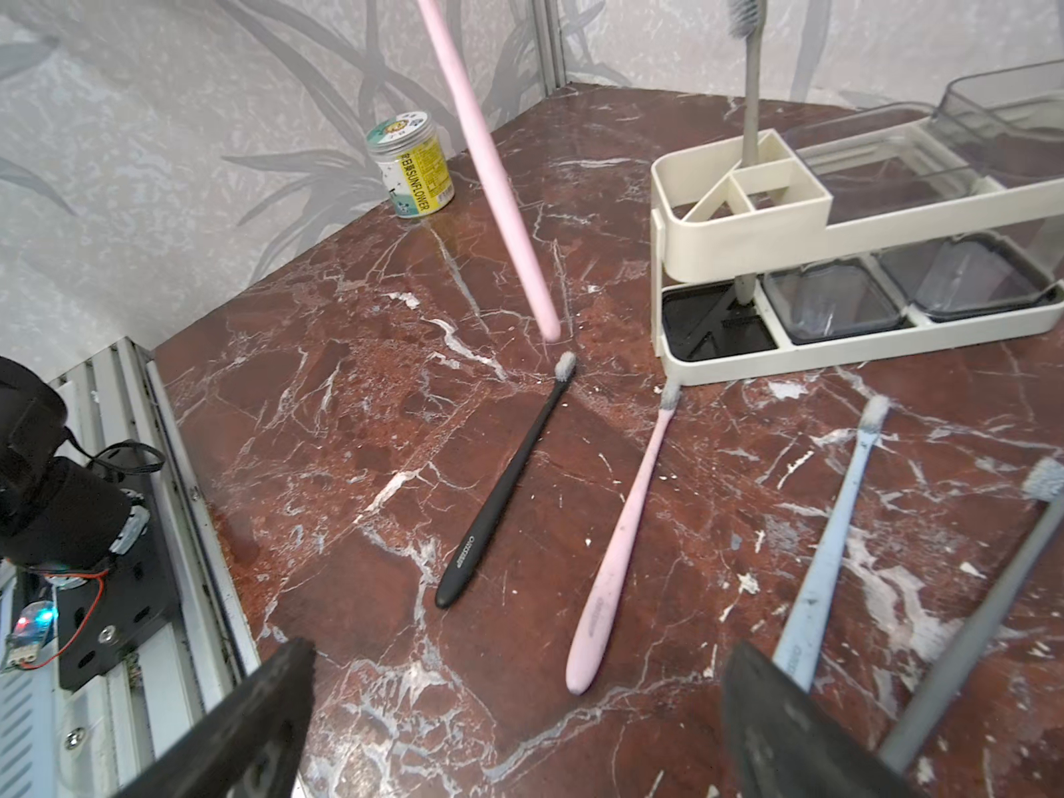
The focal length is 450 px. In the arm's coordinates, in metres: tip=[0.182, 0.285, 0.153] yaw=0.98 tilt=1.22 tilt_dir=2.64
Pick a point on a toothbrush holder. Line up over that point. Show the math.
Toothbrush holder: pixel (925, 213)
Going straight down, the gripper lands at: (597, 755)
Offset right in the image ≈ 0.195 m
Offset up in the image ≈ 0.187 m
Image right, in the arm's axes = (cos(yaw), sin(yaw)) = (cos(0.98), sin(0.98)) = (0.557, 0.830)
Image up, in the arm's axes = (-sin(yaw), cos(yaw)) = (-0.830, 0.557)
Move = offset right × image right + offset up × image up = 0.195 × (0.557, 0.830) + 0.187 × (-0.830, 0.557) = (-0.047, 0.266) m
Target = tip + move = (0.182, 0.285) + (-0.047, 0.266) = (0.135, 0.551) m
Length of the move = √((-0.047)² + 0.266²) = 0.270 m
Lined up already (within 0.02 m)? 0.270 ≥ 0.02, so no
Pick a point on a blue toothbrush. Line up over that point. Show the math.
Blue toothbrush: pixel (837, 538)
Going straight down, the gripper lands at: (597, 755)
Offset right in the image ≈ 0.129 m
Offset up in the image ≈ 0.078 m
Image right, in the arm's axes = (cos(yaw), sin(yaw)) = (cos(0.98), sin(0.98)) = (0.557, 0.830)
Image up, in the arm's axes = (-sin(yaw), cos(yaw)) = (-0.830, 0.557)
Move = offset right × image right + offset up × image up = 0.129 × (0.557, 0.830) + 0.078 × (-0.830, 0.557) = (0.007, 0.151) m
Target = tip + move = (0.182, 0.285) + (0.007, 0.151) = (0.189, 0.436) m
Length of the move = √(0.007² + 0.151²) = 0.151 m
Lined up already (within 0.02 m)? 0.151 ≥ 0.02, so no
